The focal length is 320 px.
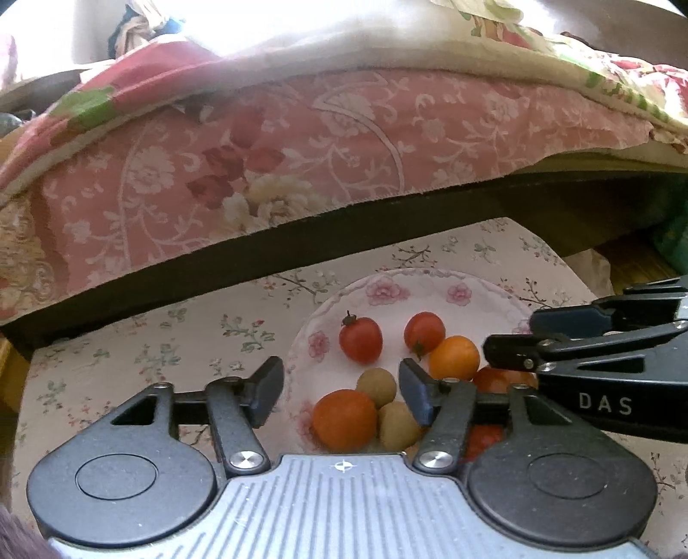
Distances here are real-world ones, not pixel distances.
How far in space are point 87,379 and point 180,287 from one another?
129 mm

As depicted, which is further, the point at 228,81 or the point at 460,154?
the point at 460,154

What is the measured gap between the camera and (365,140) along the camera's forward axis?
246mm

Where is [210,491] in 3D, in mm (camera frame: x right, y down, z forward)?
(-23, 35, 45)

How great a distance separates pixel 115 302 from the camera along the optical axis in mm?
250

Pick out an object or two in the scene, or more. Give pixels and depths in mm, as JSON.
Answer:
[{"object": "orange fruit", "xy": [344, 419], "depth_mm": 159}, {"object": "plate", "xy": [430, 284], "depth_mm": 241}]

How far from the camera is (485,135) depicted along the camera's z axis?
0.263 meters

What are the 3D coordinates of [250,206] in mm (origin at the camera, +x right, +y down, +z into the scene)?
(-74, -67, 244)

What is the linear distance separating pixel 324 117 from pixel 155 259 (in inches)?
7.18

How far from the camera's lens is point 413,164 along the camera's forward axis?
0.264 m

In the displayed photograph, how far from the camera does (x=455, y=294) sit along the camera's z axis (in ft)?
0.775

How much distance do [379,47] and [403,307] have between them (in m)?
0.219

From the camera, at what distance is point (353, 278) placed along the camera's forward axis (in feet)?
0.934

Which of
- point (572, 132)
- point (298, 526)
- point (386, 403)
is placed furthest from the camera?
point (572, 132)

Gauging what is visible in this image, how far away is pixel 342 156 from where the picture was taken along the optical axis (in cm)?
24.7

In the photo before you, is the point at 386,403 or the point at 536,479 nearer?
the point at 536,479

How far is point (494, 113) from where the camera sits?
0.841 feet

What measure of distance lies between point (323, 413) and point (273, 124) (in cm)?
20.8
